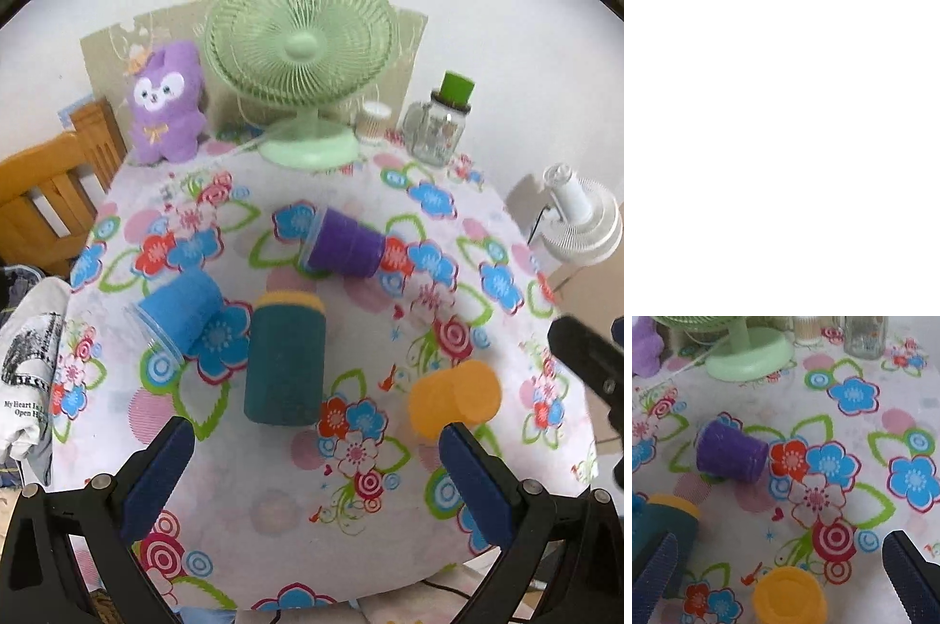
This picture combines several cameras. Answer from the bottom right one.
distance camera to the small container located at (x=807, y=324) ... 497 mm
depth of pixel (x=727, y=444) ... 329 mm
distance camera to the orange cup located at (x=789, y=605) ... 204 mm
